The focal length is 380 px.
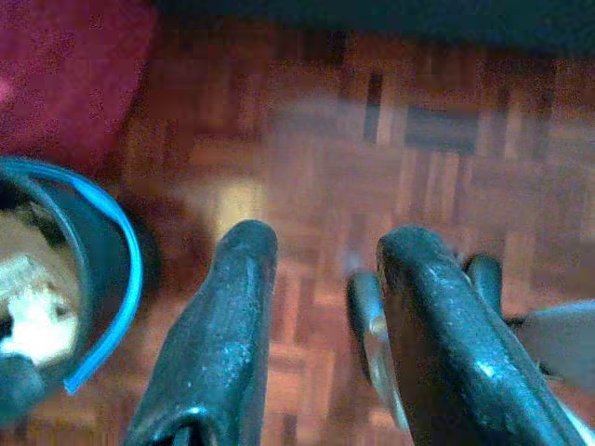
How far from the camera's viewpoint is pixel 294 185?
2.203ft

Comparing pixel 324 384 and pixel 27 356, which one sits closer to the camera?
pixel 27 356

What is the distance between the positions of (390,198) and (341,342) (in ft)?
0.889

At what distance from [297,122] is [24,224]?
17.50 inches

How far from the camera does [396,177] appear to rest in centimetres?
66.6

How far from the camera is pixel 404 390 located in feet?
0.273

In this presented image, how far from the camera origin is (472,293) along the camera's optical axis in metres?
0.070

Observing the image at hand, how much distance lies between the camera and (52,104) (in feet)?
1.646

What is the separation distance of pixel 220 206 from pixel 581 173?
0.644 m

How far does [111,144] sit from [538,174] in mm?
753

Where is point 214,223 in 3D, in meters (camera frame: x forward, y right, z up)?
(0.679, -0.156, 0.001)

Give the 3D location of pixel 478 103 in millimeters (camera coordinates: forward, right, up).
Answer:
(662, 314, 213)

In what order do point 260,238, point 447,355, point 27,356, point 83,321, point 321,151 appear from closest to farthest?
point 447,355 → point 260,238 → point 83,321 → point 27,356 → point 321,151

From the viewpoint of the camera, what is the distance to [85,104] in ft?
1.794

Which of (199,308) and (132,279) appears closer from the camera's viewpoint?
(199,308)

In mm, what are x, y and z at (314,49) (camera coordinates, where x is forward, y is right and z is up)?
(666, 24, 310)

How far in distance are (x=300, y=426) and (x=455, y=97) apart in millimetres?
653

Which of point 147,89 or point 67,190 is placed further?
point 147,89

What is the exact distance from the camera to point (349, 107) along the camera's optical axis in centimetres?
66.6

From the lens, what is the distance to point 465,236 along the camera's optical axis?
66.6 centimetres

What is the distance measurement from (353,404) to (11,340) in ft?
1.767

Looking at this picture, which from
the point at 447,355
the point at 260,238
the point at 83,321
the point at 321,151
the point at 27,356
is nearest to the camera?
the point at 447,355

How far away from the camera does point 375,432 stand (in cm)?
67.5
